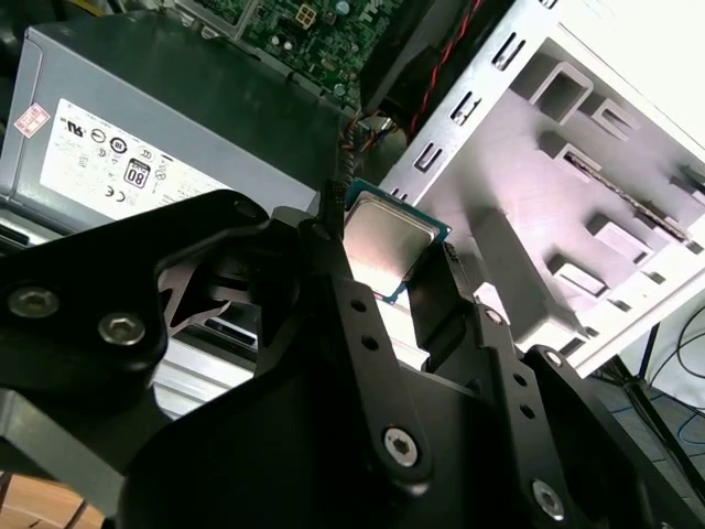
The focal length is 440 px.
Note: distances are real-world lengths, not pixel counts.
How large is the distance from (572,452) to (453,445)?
0.038 meters

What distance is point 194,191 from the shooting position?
19.0cm

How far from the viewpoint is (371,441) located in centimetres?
6.1

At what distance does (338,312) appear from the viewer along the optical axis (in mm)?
84

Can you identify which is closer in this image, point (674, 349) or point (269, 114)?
point (269, 114)

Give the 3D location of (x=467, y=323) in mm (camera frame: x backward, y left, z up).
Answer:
(-118, -31, -17)

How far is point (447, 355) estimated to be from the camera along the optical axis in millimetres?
121

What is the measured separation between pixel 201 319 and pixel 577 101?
275 mm

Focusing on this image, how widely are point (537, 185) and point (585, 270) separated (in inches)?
4.00

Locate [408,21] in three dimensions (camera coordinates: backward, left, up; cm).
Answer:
(-19.2, -2.5, 10.7)

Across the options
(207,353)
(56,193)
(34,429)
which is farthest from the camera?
(207,353)

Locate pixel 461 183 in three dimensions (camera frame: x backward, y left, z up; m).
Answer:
(-0.351, -0.088, 0.063)

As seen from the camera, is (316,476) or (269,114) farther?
(269,114)

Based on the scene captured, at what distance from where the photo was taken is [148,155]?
0.181m

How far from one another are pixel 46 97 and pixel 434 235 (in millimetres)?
158

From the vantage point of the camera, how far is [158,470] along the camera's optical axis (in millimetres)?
54

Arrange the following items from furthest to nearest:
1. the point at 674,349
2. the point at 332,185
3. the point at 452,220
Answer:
1. the point at 674,349
2. the point at 452,220
3. the point at 332,185

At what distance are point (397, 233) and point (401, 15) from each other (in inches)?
5.41

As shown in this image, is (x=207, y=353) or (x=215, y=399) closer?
(x=215, y=399)

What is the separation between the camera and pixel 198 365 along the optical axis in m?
0.223

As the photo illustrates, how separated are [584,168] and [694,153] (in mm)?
98

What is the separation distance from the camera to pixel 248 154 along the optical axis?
18.1cm

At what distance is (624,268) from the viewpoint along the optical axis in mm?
390
